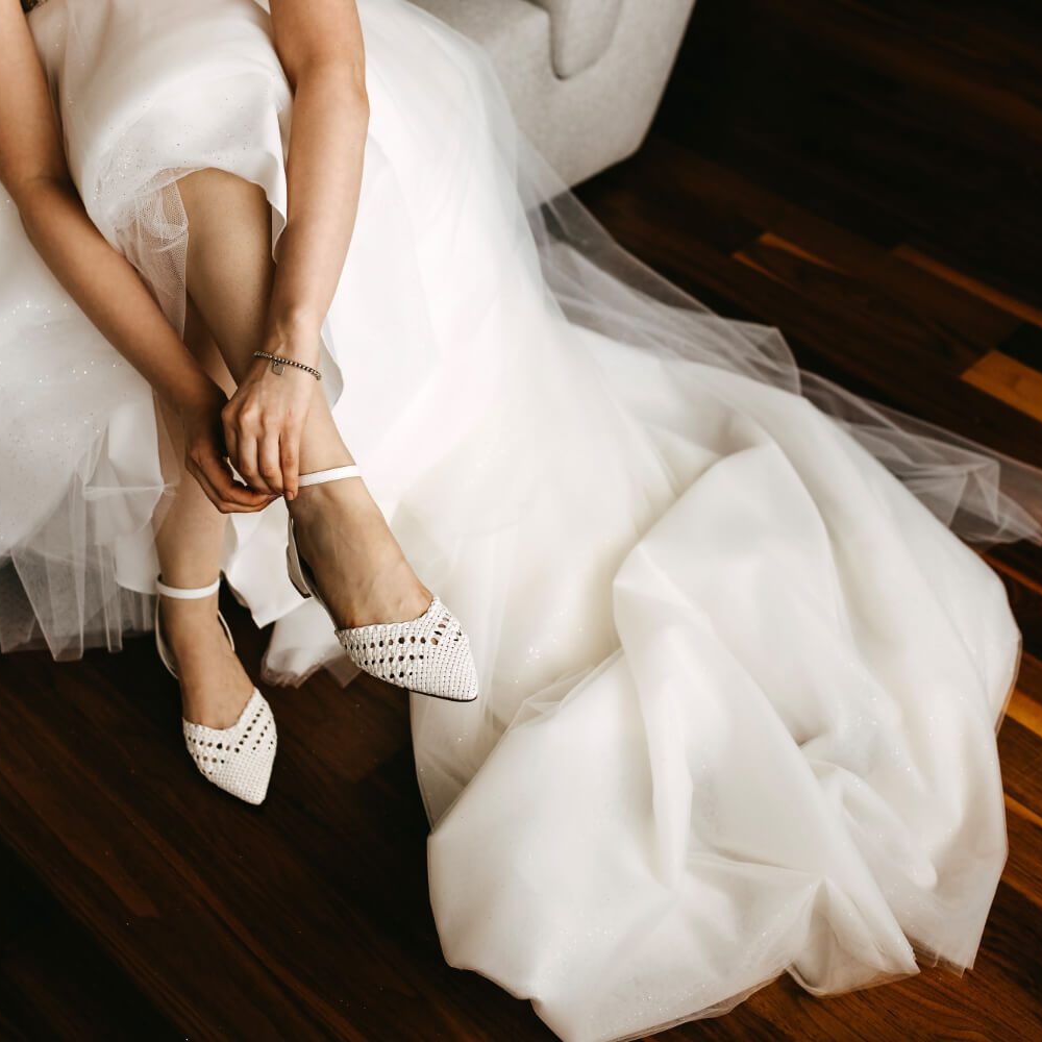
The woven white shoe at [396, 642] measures 0.09 metres across.
